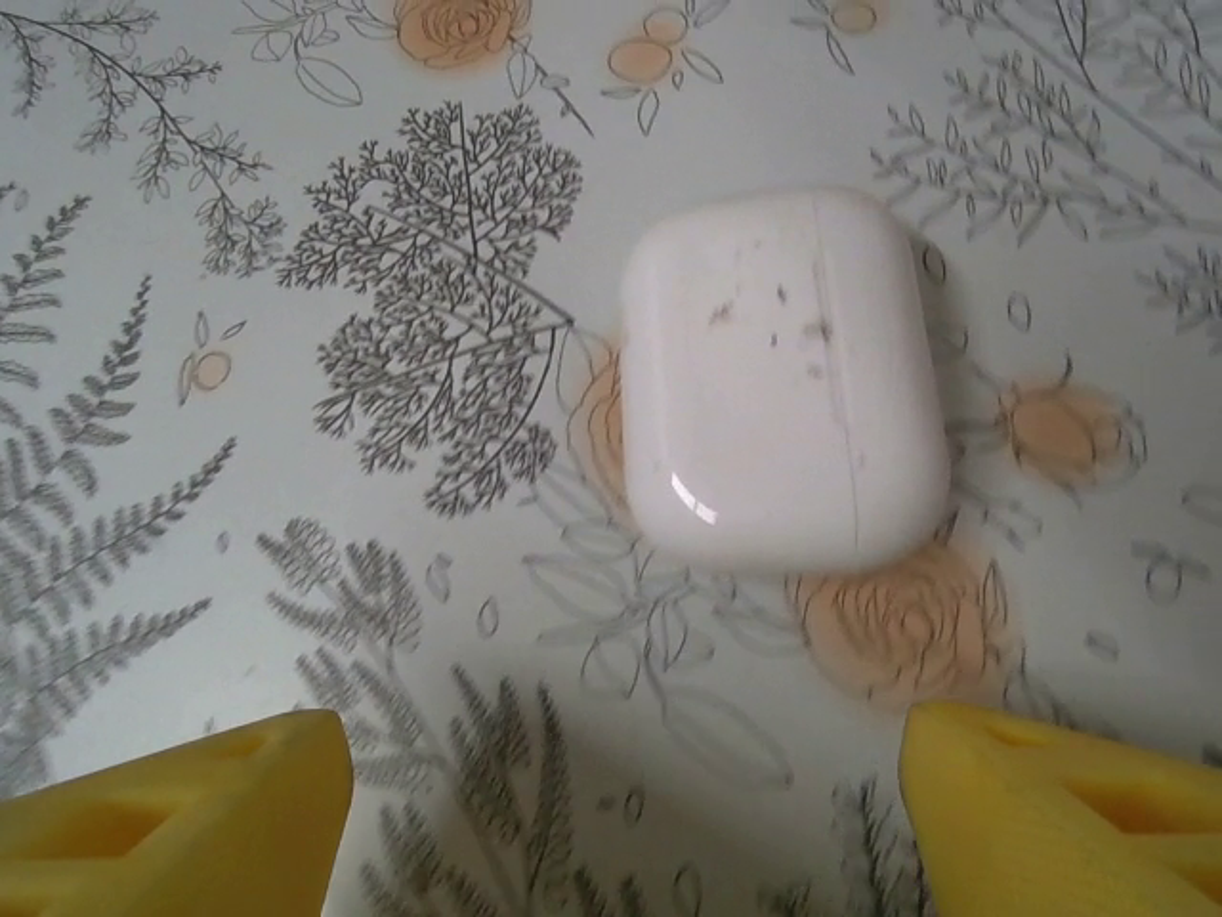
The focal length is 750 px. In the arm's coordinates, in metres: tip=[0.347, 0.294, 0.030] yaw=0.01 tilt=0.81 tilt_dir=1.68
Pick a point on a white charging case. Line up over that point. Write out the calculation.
White charging case: at (787, 373)
Where the gripper would land: (636, 741)
Offset right in the picture ≈ 0.023 m
Offset up in the picture ≈ 0.046 m
Picture right, in the arm's axes = (cos(yaw), sin(yaw)) = (cos(0.01), sin(0.01)) = (1.000, 0.010)
Picture up, in the arm's axes = (-sin(yaw), cos(yaw)) = (-0.010, 1.000)
Move = offset right · picture right + offset up · picture up = 0.023 · (1.000, 0.010) + 0.046 · (-0.010, 1.000) = (0.023, 0.046) m
New position = tip + move = (0.347, 0.294) + (0.023, 0.046) = (0.370, 0.340) m
Length of the move = √(0.023² + 0.046²) = 0.051 m
Lined up already (within 0.02 m)? 0.051 ≥ 0.02, so no
